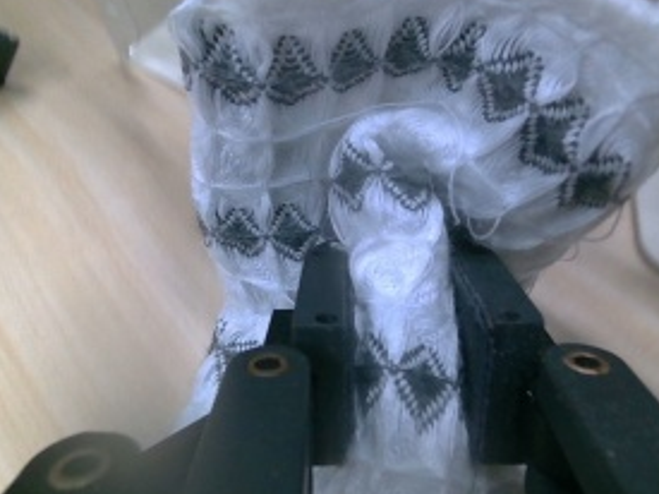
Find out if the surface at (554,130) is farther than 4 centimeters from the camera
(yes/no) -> Yes.
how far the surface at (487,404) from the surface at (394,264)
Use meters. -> About 0.026 meters.
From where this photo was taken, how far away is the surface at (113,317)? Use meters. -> About 0.138 meters.
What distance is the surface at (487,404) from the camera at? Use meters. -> About 0.074 meters.
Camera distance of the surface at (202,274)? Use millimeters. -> About 142 millimeters.
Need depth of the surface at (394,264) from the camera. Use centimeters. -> About 8.6 centimeters.
